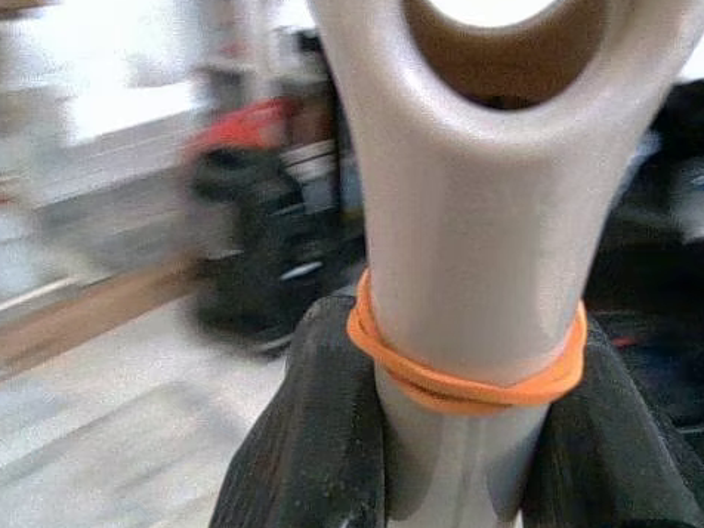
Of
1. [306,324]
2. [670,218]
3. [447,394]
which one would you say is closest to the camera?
[447,394]

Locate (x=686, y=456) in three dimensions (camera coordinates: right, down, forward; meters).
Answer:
(0.035, 0.020, 0.059)

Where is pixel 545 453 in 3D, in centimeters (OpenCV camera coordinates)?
(2.3, 2.2, 6.9)

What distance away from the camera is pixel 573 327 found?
64 mm

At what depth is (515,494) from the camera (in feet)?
0.246

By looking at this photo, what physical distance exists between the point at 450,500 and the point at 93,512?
1079 millimetres

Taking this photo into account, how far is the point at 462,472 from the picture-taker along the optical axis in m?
0.069

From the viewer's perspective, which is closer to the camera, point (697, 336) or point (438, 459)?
point (438, 459)

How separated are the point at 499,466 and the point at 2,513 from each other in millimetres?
1158

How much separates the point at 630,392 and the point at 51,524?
1.113m

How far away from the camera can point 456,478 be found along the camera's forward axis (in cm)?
7.0

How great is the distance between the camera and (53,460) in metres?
1.095

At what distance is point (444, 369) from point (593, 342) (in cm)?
2.6

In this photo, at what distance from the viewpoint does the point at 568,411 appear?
66 millimetres

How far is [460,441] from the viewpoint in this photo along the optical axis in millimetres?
66

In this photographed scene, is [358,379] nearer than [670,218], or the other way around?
[358,379]

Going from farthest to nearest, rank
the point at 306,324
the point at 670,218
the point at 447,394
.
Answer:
the point at 670,218 > the point at 306,324 > the point at 447,394

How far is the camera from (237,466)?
0.066m

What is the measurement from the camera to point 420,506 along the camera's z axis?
0.076m

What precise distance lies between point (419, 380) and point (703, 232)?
904 millimetres

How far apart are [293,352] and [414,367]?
0.023 metres

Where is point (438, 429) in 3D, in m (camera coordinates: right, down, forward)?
(0.010, 0.018, 0.065)

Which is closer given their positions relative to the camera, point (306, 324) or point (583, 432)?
point (583, 432)
